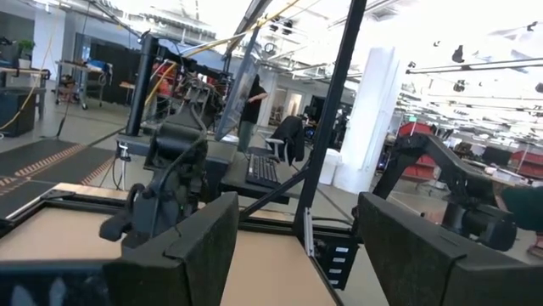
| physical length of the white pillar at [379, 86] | 7 ft |
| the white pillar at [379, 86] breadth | 2 ft |
